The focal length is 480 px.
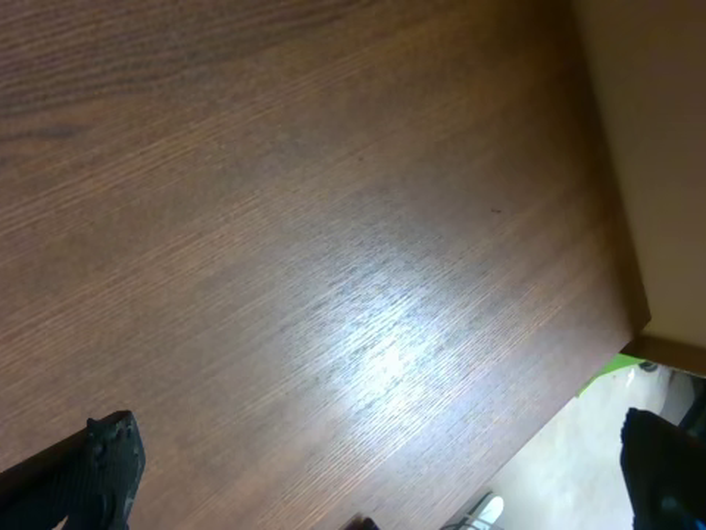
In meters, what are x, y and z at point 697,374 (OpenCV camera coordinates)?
(0.325, 0.103, 0.434)

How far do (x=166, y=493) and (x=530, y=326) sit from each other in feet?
0.990

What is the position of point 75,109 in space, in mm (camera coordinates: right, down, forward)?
(-139, -78, 243)

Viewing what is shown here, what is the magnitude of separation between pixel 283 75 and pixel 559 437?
1.505m

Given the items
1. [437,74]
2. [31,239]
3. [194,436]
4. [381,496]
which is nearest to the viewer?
[31,239]

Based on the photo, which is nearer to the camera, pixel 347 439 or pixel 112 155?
pixel 112 155

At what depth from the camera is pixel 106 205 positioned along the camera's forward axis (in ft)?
0.835

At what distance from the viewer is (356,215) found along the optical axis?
0.320m

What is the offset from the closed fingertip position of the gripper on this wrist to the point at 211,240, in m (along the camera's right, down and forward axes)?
(-0.086, -0.049, 0.186)

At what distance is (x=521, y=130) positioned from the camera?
377 millimetres

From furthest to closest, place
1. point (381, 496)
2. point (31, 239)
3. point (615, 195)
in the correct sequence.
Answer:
point (615, 195), point (381, 496), point (31, 239)

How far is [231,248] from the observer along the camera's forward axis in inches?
11.27

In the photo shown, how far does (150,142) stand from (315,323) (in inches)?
5.74

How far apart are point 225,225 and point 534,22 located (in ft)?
0.951

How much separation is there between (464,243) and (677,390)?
183.0 centimetres

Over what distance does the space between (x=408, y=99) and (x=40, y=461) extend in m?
0.305

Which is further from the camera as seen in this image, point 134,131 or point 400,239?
point 400,239

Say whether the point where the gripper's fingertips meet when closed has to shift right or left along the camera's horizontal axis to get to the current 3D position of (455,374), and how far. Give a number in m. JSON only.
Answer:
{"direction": "right", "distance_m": 0.078}

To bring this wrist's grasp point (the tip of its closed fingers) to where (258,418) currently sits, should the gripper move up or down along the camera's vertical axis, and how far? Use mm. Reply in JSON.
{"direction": "down", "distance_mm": 64}

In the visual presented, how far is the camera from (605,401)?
1.538 metres

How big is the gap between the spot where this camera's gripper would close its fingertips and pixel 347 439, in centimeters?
26.0

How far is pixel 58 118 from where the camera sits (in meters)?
0.241

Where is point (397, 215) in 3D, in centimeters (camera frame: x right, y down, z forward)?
(3.2, -3.5, 33.5)

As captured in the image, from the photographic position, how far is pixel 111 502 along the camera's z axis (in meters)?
0.087

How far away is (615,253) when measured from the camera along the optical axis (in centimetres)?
44.7

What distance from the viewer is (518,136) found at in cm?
37.6

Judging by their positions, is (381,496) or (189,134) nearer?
(189,134)
